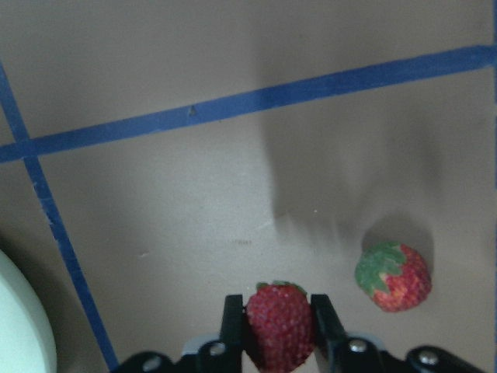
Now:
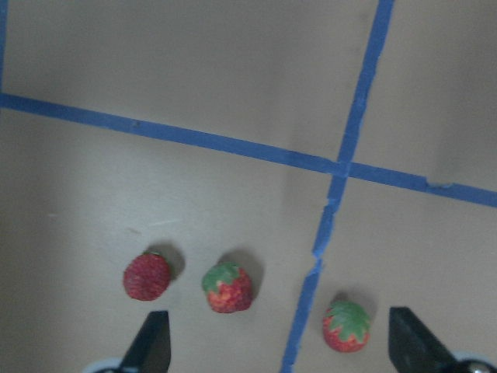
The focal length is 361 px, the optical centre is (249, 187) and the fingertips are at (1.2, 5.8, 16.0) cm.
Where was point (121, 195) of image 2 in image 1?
[210, 205]
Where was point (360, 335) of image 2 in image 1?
out of view
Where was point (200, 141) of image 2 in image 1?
[282, 97]
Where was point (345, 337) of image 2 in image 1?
out of view
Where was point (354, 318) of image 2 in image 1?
out of view
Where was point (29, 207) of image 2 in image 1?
[115, 255]
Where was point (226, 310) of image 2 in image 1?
[406, 307]
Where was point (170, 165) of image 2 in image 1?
[254, 145]
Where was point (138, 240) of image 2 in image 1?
[252, 251]
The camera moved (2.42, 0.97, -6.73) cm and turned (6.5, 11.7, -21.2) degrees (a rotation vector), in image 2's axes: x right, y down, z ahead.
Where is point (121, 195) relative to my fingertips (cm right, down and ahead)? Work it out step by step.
Same point in image 1: (210, 205)
Lens distortion: small
Corrected for the turn = (210, 205) rotated by (-6.5, -11.7, 21.2) degrees = (122, 217)
Shift in y = 217 - 195 = 22 px
Pixels from centre = 217 - 187 = 30 px
Depth = (focal length * move down - pixels from centre * move ahead) / shift = (361 * 0.97 - 30 * (-6.73)) / 22 = (350.17 - (-201.9)) / 22 = 552.07 / 22 = 25.1 cm
Right of the camera = (x - centre x) * depth / focal length = (121 - 249) * 25.1 / 361 = -8.9 cm
Down from the camera = (y - centre y) * depth / focal length = (195 - 187) * 25.1 / 361 = 0.6 cm
Offset = (right, down, depth) - fingertips = (-8.9, 0.6, 25.1) - (1.2, 5.8, 16.0) = (-10.1, -5.2, 9.1) cm
Between the fingers? no
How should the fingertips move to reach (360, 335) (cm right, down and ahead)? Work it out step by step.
Same point in image 1: out of view, so can't triangulate
Depth: about 22.4 cm
Right of the camera = (x - centre x) * depth / focal length = (360 - 249) * 22.4 / 361 = 6.9 cm
Down from the camera = (y - centre y) * depth / focal length = (335 - 187) * 22.4 / 361 = 9.2 cm
Offset = (right, down, depth) - fingertips = (6.9, 9.2, 22.4) - (1.2, 5.8, 16.0) = (5.7, 3.4, 6.4) cm
Between the fingers? no
